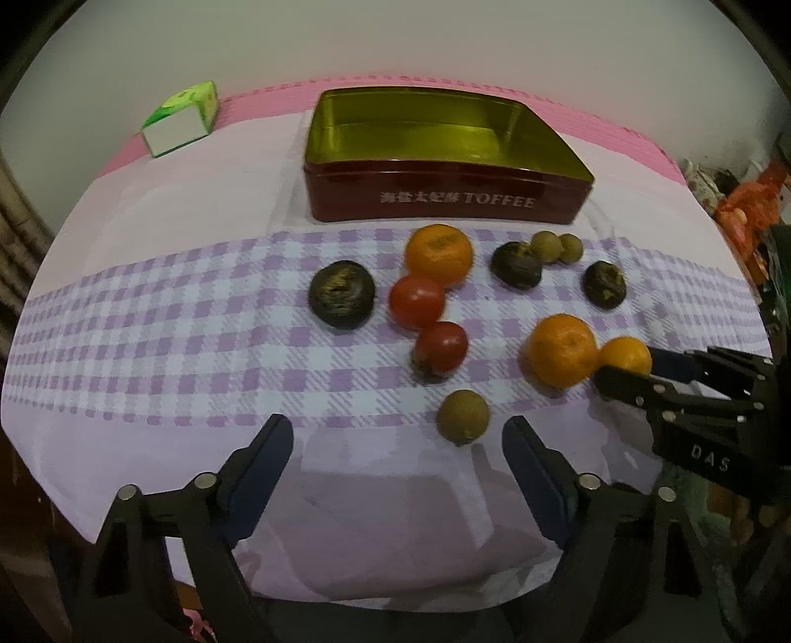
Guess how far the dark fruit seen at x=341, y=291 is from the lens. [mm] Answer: 158 mm
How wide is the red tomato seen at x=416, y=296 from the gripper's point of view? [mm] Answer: 30 mm
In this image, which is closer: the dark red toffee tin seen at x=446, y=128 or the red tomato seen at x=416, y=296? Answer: the red tomato
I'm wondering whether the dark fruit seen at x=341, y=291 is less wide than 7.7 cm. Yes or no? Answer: yes
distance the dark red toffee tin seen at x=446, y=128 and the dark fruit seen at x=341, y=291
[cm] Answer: 27.0 cm
